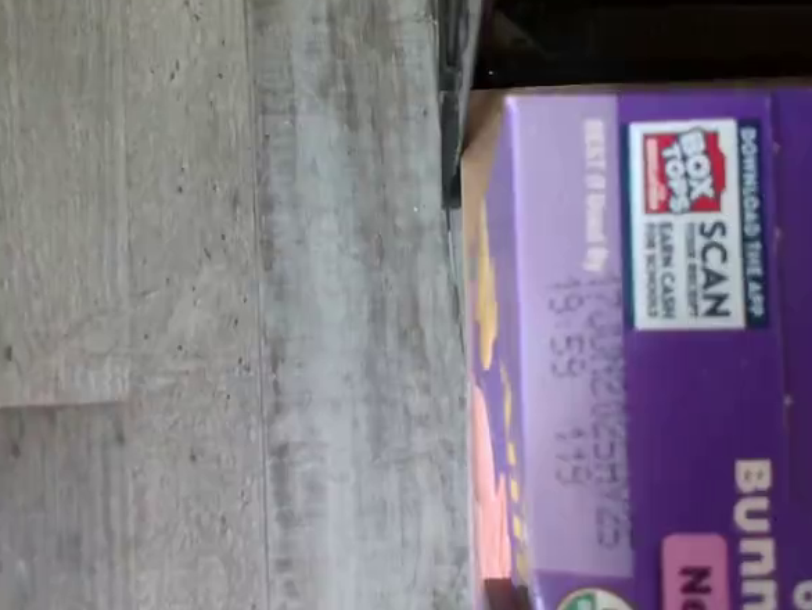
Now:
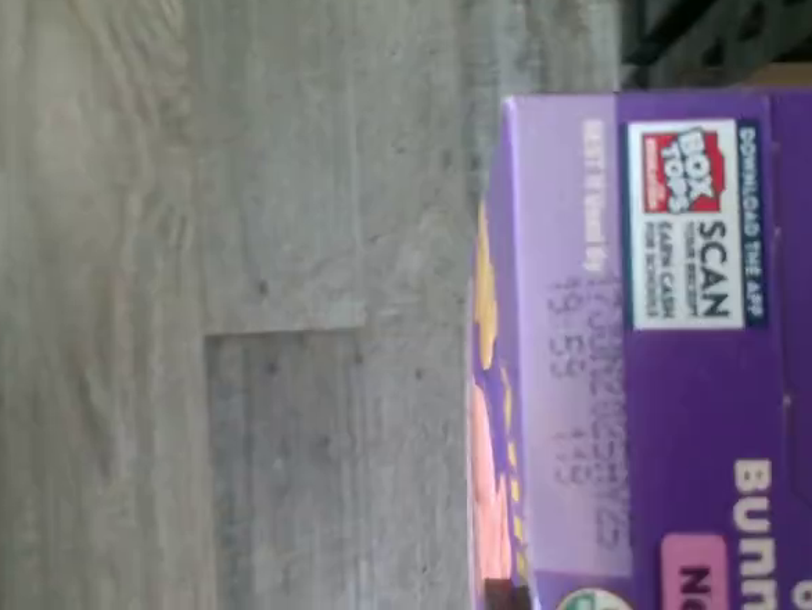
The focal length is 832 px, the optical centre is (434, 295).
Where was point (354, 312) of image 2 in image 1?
[116, 382]
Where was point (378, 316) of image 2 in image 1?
[146, 387]
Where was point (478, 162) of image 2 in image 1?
[272, 205]
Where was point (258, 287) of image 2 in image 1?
[2, 352]
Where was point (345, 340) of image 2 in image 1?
[105, 415]
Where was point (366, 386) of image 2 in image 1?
[129, 470]
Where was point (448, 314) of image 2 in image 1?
[231, 383]
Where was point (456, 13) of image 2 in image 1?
[248, 32]
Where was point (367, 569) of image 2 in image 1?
out of view
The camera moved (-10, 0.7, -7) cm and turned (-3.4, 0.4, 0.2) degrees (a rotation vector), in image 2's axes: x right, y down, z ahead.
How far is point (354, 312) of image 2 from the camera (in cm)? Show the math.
Same point in image 1: (116, 382)
Lens distortion: small
Corrected for the turn = (116, 382) rotated by (3.4, -0.4, -0.2) degrees = (111, 334)
Shift in x = 111 - 354 = -243 px
Pixels from centre = 111 - 434 = -323 px
Depth = (focal length · move right - pixels from centre · move ahead) / shift = (832 · (-10) - (-323) · (-7)) / (-243) = (-8320 - 2261) / (-243) = -10581 / (-243) = 43.5 cm
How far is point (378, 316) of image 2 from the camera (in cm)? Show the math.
Same point in image 1: (146, 387)
Lens distortion: small
Corrected for the turn = (146, 387) rotated by (3.4, -0.4, -0.2) degrees = (141, 338)
Shift in x = 141 - 378 = -237 px
Pixels from centre = 141 - 434 = -293 px
Depth = (focal length · move right - pixels from centre · move ahead) / shift = (832 · (-10) - (-293) · (-7)) / (-237) = (-8320 - 2051) / (-237) = -10371 / (-237) = 43.8 cm
